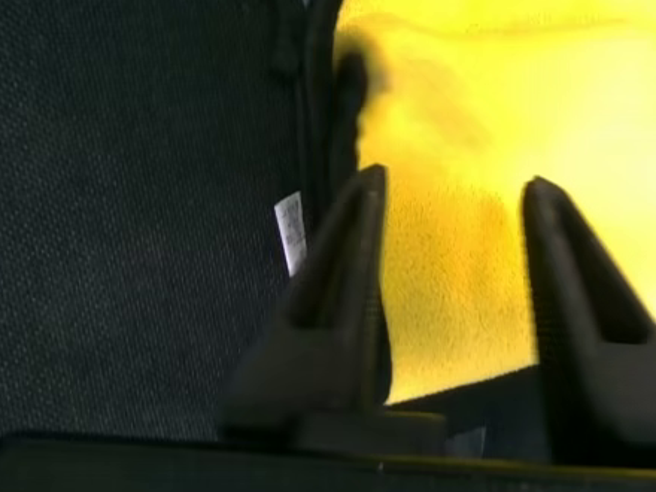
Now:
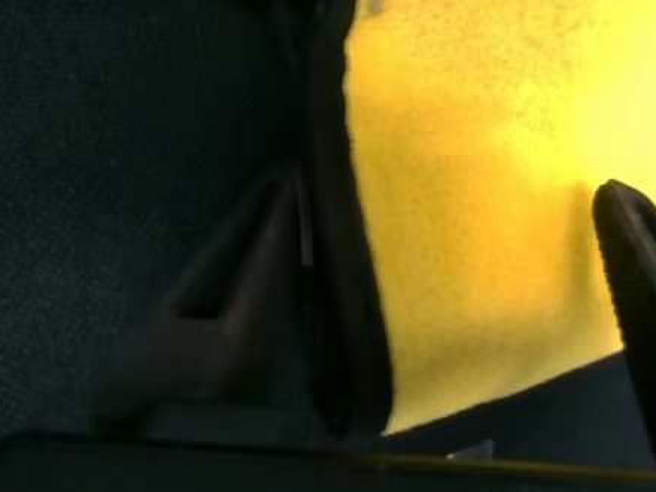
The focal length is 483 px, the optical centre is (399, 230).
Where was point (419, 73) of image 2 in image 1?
[414, 131]
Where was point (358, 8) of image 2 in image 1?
[367, 84]
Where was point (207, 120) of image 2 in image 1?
[257, 170]
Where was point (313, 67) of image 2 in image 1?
[334, 130]
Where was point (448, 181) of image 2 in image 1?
[437, 212]
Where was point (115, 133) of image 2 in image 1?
[192, 181]
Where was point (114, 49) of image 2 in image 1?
[192, 122]
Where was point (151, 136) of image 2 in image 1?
[217, 183]
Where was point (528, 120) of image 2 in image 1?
[502, 163]
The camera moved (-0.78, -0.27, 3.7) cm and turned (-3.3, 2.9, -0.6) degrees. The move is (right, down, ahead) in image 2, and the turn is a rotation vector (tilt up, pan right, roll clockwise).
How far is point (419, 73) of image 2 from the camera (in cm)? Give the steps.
In image 1: (414, 131)
Lens distortion: small
Corrected for the turn = (414, 131) rotated by (3.3, -2.9, 0.6) degrees = (391, 102)
Shift in y = 102 - 73 = 29 px
Pixels from centre = 102 - 230 = -128 px
Depth = (focal length · move down - pixels from centre · move ahead) / shift = (483 · (-0.27) - (-128) · 3.7) / 29 = (-130.41 - (-473.6)) / 29 = 343.19 / 29 = 11.8 cm
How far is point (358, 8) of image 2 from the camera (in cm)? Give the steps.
In image 1: (367, 84)
Lens distortion: small
Corrected for the turn = (367, 84) rotated by (3.3, -2.9, 0.6) degrees = (343, 52)
Shift in y = 52 - 8 = 44 px
Pixels from centre = 52 - 230 = -178 px
Depth = (focal length · move down - pixels from centre · move ahead) / shift = (483 · (-0.27) - (-178) · 3.7) / 44 = (-130.41 - (-658.6)) / 44 = 528.19 / 44 = 12.0 cm
